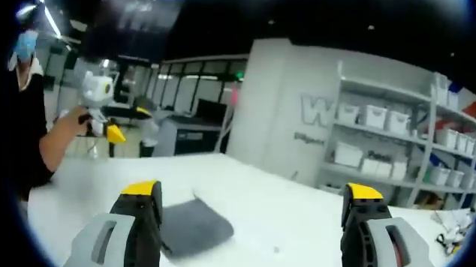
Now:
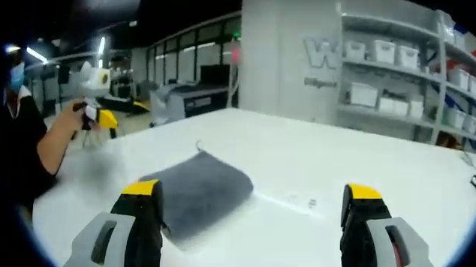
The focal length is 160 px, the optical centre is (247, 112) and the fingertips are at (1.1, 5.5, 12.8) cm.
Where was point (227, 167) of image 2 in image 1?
[215, 214]
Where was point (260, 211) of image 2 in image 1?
[237, 249]
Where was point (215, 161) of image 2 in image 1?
[207, 208]
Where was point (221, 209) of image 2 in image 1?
[209, 244]
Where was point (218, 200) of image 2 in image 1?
[205, 238]
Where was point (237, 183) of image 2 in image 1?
[221, 227]
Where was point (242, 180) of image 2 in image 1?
[226, 225]
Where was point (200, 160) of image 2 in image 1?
[196, 206]
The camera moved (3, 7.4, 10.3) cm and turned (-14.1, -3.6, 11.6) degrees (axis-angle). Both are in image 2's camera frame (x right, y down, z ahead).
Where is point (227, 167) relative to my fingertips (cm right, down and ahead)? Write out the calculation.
Match in image 1: (215, 214)
Lens distortion: too large to triangulate
Depth ≈ 31.1 cm
Right of the camera ≈ -4.1 cm
Down from the camera ≈ 11.3 cm
From the fingertips = (right, down, depth) − fingertips = (-4.1, 11.3, 31.1) − (1.1, 5.5, 12.8) = (-5.2, 5.8, 18.3) cm
Between the fingers? no
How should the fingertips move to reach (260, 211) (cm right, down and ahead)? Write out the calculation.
Match in image 1: (237, 249)
Lens distortion: too large to triangulate
Depth ≈ 25.6 cm
Right of the camera ≈ 2.4 cm
Down from the camera ≈ 18.4 cm
From the fingertips = (right, down, depth) − fingertips = (2.4, 18.4, 25.6) − (1.1, 5.5, 12.8) = (1.3, 12.9, 12.8) cm
Between the fingers? no
